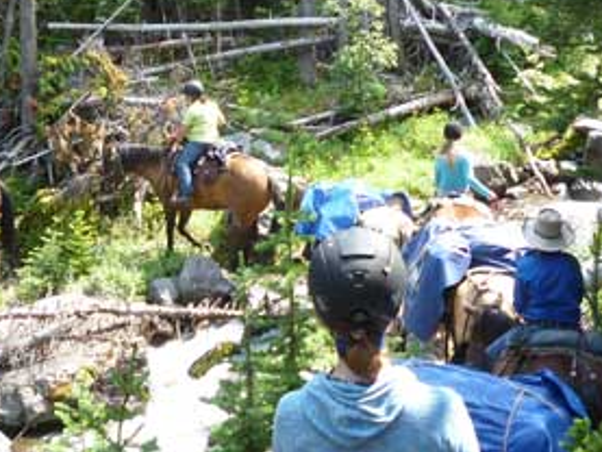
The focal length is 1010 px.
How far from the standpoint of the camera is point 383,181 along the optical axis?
1578cm

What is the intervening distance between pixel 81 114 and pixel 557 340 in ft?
40.9

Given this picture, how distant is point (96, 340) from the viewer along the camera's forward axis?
10.6 m

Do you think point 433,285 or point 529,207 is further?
point 529,207

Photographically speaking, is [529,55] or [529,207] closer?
[529,207]

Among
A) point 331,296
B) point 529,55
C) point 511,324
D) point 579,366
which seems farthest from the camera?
point 529,55

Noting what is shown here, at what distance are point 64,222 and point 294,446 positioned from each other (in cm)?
1151

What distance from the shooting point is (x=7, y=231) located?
13.9 metres

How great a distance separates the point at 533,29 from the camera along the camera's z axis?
8.07 metres

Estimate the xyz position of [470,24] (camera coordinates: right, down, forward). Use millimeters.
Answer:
(3311, -3917, 19306)

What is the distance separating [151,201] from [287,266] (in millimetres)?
10756

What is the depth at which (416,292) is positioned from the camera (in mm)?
7983

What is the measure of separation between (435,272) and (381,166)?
860 cm

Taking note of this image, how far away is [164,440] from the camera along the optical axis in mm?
8710

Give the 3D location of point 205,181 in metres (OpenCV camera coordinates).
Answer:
(-1.18, -0.57, 12.68)

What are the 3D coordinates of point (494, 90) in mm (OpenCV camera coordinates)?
(3463, -2424, 17777)

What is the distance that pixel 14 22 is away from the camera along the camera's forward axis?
68.5ft

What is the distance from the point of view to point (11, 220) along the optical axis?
45.6 feet

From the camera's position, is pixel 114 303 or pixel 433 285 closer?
pixel 433 285

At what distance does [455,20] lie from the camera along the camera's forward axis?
19.3 meters

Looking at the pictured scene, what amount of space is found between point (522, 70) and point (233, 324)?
1012 cm

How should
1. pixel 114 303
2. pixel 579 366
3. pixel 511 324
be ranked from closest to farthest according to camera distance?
pixel 579 366 < pixel 511 324 < pixel 114 303

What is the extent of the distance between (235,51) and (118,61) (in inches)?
88.8
